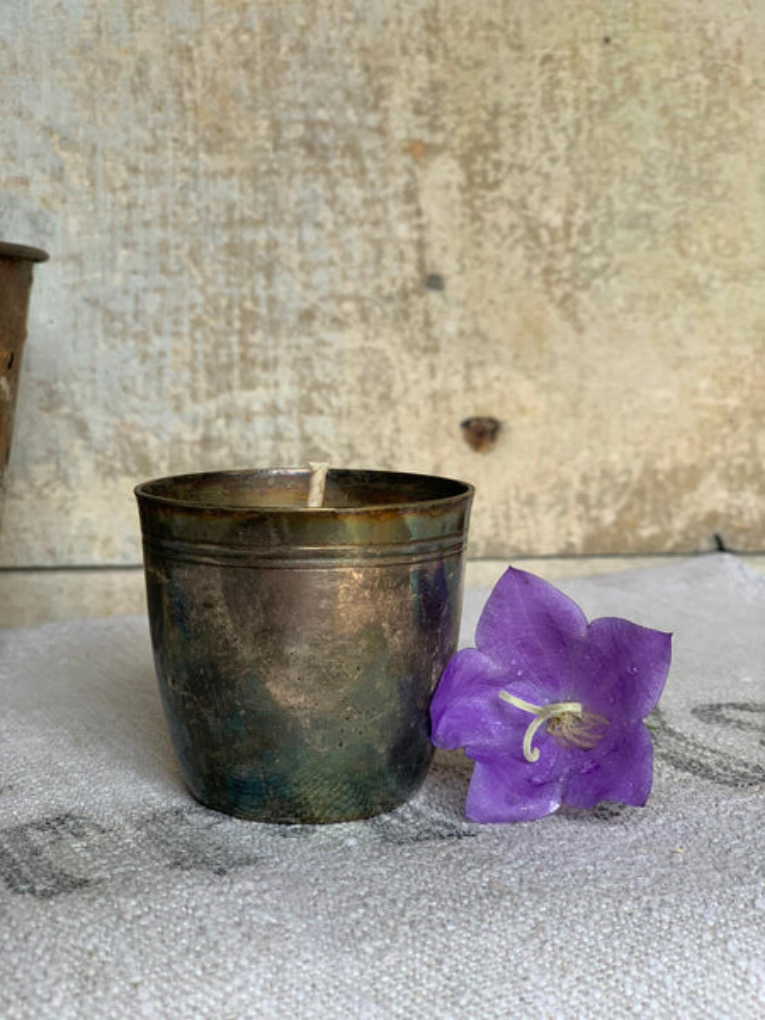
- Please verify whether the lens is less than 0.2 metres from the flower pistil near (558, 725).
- Nope.
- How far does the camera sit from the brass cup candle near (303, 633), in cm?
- ~34.1 centimetres.
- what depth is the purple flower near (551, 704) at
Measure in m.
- ~0.358 metres.
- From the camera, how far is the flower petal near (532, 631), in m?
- ~0.364 metres.
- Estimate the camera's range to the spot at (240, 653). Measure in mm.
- ~343 millimetres.
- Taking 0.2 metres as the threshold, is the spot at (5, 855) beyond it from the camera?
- Yep.
